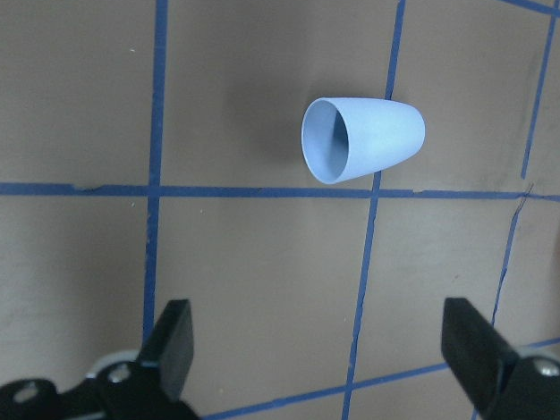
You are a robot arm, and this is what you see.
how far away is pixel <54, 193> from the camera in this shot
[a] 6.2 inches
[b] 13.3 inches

b

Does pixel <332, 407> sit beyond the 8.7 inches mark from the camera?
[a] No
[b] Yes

b

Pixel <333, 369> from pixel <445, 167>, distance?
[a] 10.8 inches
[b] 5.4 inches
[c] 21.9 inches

a

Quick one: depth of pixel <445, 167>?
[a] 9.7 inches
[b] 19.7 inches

b

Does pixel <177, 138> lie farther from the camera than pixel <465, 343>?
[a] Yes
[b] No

a

